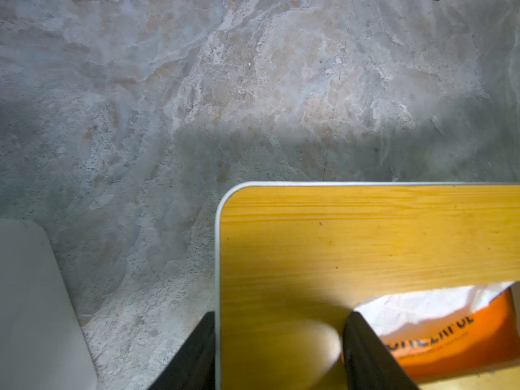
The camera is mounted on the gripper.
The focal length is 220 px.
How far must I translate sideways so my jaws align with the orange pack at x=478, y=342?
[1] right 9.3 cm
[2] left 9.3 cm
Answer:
[1] right 9.3 cm
